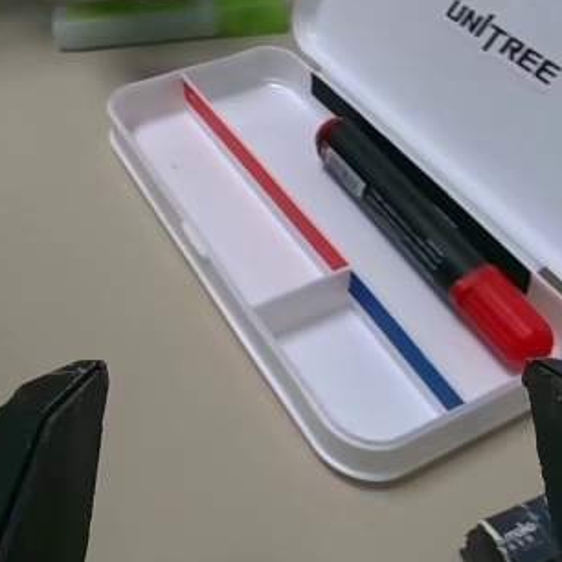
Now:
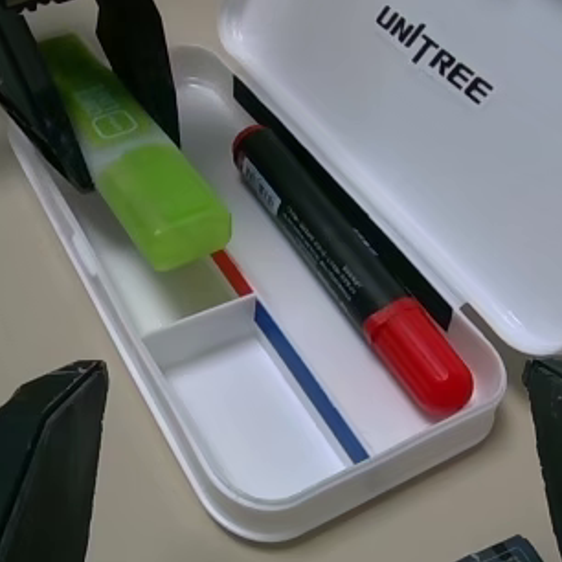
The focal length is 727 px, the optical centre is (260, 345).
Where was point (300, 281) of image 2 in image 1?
[386, 256]
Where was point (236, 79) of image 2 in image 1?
[313, 77]
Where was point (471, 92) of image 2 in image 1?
[540, 74]
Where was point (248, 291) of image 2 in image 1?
[343, 264]
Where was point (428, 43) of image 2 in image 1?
[498, 31]
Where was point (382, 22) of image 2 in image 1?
[452, 15]
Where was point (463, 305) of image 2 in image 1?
[541, 269]
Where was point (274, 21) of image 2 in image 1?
[347, 20]
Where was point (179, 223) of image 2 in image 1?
moved
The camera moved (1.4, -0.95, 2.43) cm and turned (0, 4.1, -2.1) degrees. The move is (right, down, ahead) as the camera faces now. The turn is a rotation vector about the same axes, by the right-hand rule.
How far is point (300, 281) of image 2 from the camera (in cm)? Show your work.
Match in image 1: (386, 256)
Lens distortion: small
With the camera's turn undone = (386, 256) rotated by (0, -4.1, 2.1) degrees = (336, 261)
Disparity in x = 336 - 300 = 36 px
Pixels from centre = 336 - 260 = 76 px
Depth = (focal length · move right - pixels from centre · move ahead) / disparity = (727 · 1.4 - 76 · 2.43) / 36 = (1017.8 - 184.68) / 36 = 833.12 / 36 = 23.1 cm
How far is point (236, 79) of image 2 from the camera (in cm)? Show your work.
Match in image 1: (313, 77)
Lens distortion: small
With the camera's turn undone = (313, 77) rotated by (0, -4.1, 2.1) degrees = (271, 79)
Disparity in x = 271 - 236 = 35 px
Pixels from centre = 271 - 260 = 11 px
Depth = (focal length · move right - pixels from centre · move ahead) / disparity = (727 · 1.4 - 11 · 2.43) / 35 = (1017.8 - 26.73) / 35 = 991.07 / 35 = 28.3 cm
